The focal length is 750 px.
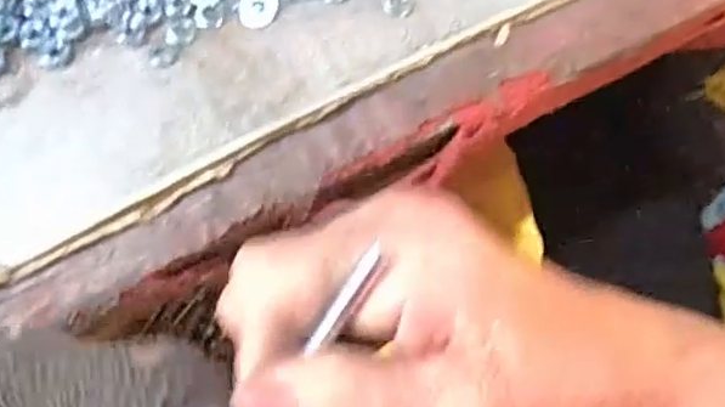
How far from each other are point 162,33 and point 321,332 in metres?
0.221

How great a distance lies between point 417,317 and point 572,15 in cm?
23.5

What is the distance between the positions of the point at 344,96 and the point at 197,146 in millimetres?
72

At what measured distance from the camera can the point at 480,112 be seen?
1.175 ft

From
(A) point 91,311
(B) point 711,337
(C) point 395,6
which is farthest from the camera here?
(C) point 395,6

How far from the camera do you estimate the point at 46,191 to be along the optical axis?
1.086ft

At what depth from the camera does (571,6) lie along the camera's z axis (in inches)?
14.38

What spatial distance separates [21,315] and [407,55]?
0.211m

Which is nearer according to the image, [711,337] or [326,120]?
[711,337]

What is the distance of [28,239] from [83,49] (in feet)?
0.313

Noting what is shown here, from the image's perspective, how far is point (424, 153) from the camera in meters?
0.358

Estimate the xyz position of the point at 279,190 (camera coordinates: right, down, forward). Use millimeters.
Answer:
(-39, -6, 340)

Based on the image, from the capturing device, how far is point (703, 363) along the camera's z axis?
221 millimetres

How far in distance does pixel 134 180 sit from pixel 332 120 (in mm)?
95

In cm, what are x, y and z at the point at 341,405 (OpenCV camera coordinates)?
(-0.5, 5.0, 18.2)

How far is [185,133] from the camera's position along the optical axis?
0.342 metres

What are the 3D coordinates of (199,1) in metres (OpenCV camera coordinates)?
(-0.080, -0.098, 0.361)

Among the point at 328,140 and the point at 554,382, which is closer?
the point at 554,382

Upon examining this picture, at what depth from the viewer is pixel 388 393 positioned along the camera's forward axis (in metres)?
0.183

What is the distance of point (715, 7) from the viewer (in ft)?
1.239

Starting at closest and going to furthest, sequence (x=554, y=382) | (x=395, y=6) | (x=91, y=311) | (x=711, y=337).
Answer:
(x=554, y=382) → (x=711, y=337) → (x=91, y=311) → (x=395, y=6)

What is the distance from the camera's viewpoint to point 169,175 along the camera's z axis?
33.8cm
